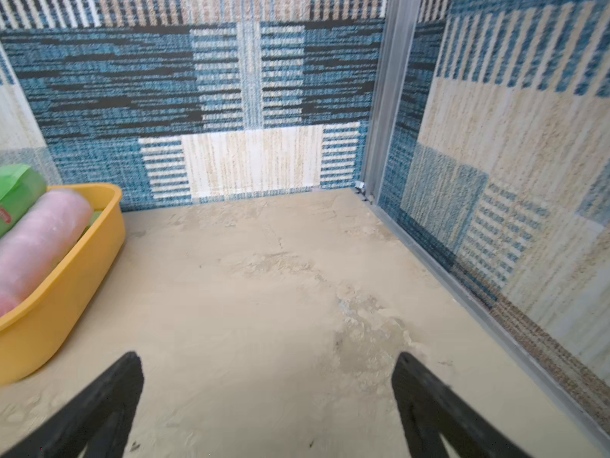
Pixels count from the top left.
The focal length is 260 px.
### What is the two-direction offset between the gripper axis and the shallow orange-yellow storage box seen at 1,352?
Left 0.194 m, down 0.071 m.

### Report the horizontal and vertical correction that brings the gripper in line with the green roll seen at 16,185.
Left 0.249 m, up 0.010 m.

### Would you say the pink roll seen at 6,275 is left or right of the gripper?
Left.

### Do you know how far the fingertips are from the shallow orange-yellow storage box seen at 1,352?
0.216 m.

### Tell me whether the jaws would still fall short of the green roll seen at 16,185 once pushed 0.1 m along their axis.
Yes.

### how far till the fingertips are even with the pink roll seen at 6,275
0.099 m.

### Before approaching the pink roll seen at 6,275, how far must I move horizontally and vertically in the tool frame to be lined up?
Left 0.205 m, down 0.033 m.

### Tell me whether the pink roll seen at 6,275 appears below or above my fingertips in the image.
Above.

